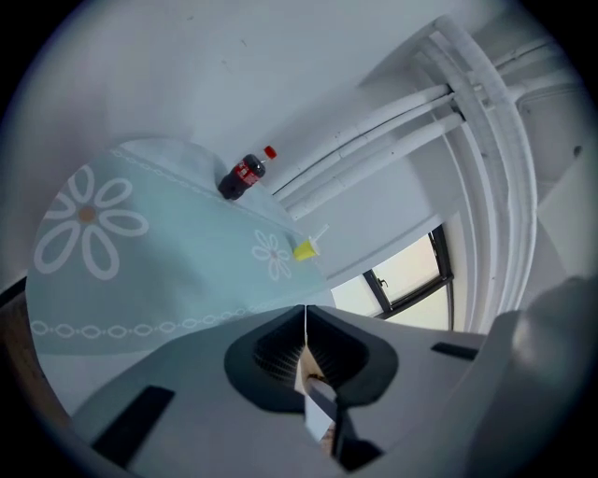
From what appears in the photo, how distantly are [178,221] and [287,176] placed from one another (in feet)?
1.858

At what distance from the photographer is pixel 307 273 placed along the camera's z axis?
20.17 inches

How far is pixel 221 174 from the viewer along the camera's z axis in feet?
1.143

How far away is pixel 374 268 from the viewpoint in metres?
1.337

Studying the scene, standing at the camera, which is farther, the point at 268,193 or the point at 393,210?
the point at 393,210

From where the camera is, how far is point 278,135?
0.716 meters

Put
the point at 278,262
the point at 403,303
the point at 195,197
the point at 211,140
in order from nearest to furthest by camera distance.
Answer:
1. the point at 195,197
2. the point at 278,262
3. the point at 211,140
4. the point at 403,303

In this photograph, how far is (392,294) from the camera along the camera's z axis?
141.8 centimetres

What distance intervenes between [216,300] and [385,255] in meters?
1.052

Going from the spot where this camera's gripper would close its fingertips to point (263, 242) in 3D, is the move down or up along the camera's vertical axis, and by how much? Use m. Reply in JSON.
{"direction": "up", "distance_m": 0.045}

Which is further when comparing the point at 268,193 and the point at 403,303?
the point at 403,303

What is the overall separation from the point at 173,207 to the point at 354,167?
689 mm

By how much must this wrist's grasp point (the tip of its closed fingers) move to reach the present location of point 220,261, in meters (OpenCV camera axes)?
(-0.142, -0.015, 0.109)

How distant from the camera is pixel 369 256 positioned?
95.7cm

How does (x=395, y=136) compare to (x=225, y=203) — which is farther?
(x=395, y=136)

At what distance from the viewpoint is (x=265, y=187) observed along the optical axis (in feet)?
2.250

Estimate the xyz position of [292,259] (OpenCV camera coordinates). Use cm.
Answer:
(-2.5, 6.7, 46.8)

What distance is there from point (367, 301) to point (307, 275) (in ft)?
4.360

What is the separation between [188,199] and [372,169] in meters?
0.719

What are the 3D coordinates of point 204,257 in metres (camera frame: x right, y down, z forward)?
(-0.149, 0.028, 0.194)

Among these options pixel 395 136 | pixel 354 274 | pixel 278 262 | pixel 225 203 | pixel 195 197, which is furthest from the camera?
pixel 354 274

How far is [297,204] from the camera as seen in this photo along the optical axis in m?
0.690

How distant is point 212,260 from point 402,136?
943mm

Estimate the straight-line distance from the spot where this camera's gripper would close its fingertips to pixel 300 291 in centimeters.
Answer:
29.7

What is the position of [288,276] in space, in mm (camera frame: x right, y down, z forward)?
(-34, 105, 382)

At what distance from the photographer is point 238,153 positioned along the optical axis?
71.2 centimetres

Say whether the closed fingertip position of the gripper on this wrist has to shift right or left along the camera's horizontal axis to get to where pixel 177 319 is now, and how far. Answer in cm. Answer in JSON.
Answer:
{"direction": "left", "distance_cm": 14.7}
